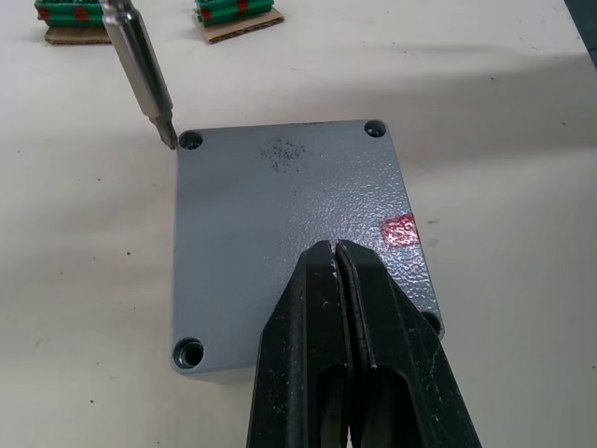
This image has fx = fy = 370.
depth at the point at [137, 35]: 90 mm
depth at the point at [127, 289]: 148 mm
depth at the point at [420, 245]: 108 mm
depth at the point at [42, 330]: 139 mm
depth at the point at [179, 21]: 225 mm
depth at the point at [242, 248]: 102 mm
